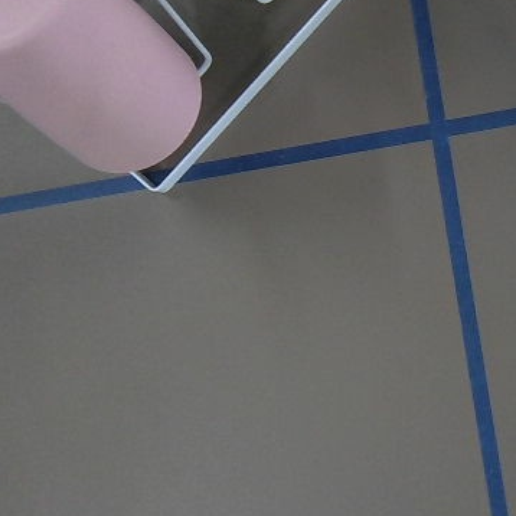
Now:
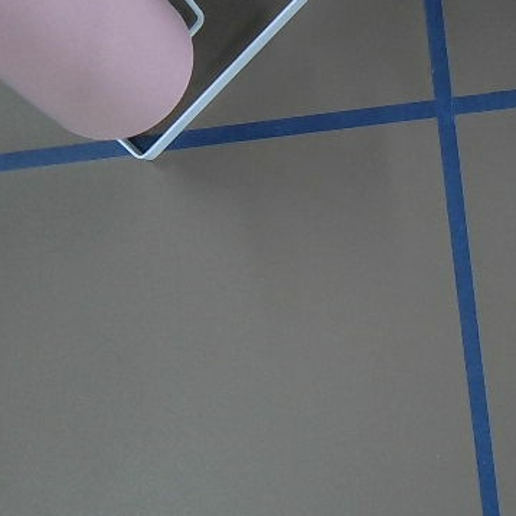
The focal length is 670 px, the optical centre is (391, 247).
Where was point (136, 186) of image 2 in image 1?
[152, 217]
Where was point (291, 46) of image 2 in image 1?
[293, 81]
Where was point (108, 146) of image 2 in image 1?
[125, 181]
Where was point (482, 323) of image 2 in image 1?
[484, 334]
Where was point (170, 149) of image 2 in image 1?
[182, 181]
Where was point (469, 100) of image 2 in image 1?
[462, 121]
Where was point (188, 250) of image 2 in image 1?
[202, 275]
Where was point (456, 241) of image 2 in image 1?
[455, 256]
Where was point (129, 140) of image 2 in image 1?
[142, 174]
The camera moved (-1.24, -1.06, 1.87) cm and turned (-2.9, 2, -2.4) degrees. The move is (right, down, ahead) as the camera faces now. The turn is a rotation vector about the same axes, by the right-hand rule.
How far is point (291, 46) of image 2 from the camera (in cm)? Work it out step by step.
Match in image 1: (293, 81)
Lens distortion: small
Corrected for the turn = (293, 81) rotated by (2.9, -2, 2.4) degrees = (275, 39)
Parallax in x = 275 - 291 = -16 px
Pixels from centre = 275 - 391 = -116 px
Depth = (focal length * move right - pixels from centre * move ahead) / parallax = (670 * (-1.24) - (-116) * 1.87) / (-16) = (-830.8 - (-216.92)) / (-16) = -613.88 / (-16) = 38.4 cm
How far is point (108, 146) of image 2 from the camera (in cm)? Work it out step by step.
Match in image 1: (125, 181)
Lens distortion: small
Corrected for the turn = (125, 181) rotated by (2.9, -2, 2.4) degrees = (99, 133)
Parallax in y = 133 - 146 = -13 px
Pixels from centre = 133 - 247 = -114 px
Depth = (focal length * move down - pixels from centre * move ahead) / parallax = (670 * (-1.06) - (-114) * 1.87) / (-13) = (-710.2 - (-213.18)) / (-13) = -497.02 / (-13) = 38.2 cm
